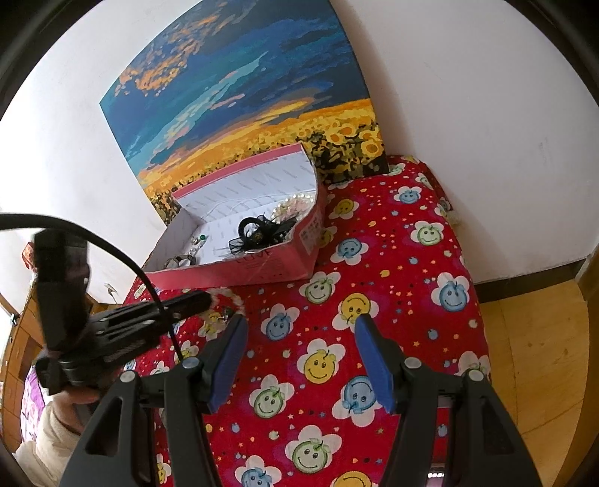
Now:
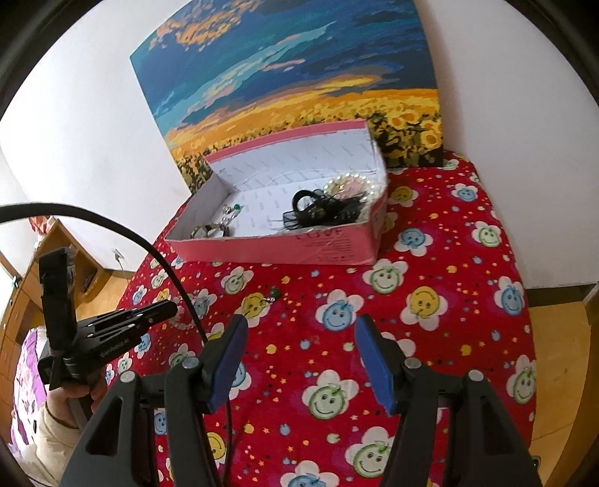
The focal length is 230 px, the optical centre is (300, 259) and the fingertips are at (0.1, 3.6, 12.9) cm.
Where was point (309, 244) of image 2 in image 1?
[248, 266]
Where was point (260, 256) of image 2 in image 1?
[216, 281]
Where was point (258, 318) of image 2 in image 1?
[216, 334]
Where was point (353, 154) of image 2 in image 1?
[296, 176]
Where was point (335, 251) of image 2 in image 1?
[271, 270]
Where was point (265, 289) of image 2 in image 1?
[221, 309]
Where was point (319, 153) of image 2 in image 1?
[266, 180]
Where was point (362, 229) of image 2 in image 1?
[289, 248]
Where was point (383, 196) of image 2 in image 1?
[312, 214]
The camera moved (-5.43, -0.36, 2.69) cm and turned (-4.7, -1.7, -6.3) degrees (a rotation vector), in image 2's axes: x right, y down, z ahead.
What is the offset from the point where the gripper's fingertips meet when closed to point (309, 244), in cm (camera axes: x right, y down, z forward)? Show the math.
In image 1: (248, 266)
Lens distortion: small
Without the rotation = (248, 266) rotated by (4.7, 1.7, 6.3) degrees = (256, 242)
Shift in x = 256 - 309 = -53 px
Pixels from centre = 256 - 300 = -44 px
Depth = (focal length * move right - pixels from centre * move ahead) / shift = (230 * (-5.43) - (-44) * 2.69) / (-53) = (-1248.9 - (-118.36)) / (-53) = -1130.54 / (-53) = 21.3 cm
Right of the camera = (x - centre x) * depth / focal length = (309 - 300) * 21.3 / 230 = 0.8 cm
Down from the camera = (y - centre y) * depth / focal length = (244 - 259) * 21.3 / 230 = -1.4 cm
Offset = (right, down, depth) - fingertips = (0.8, -1.4, 21.3) - (0.1, 3.6, 12.9) = (0.7, -5.0, 8.4) cm
Between the fingers? no
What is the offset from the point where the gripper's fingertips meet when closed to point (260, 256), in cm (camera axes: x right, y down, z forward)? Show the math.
In image 1: (216, 281)
Lens distortion: too large to triangulate
Depth: about 24.9 cm
Right of the camera = (x - centre x) * depth / focal length = (260 - 300) * 24.9 / 230 = -4.3 cm
Down from the camera = (y - centre y) * depth / focal length = (256 - 259) * 24.9 / 230 = -0.3 cm
Offset = (right, down, depth) - fingertips = (-4.3, -0.3, 24.9) - (0.1, 3.6, 12.9) = (-4.4, -3.9, 12.0) cm
Between the fingers? no
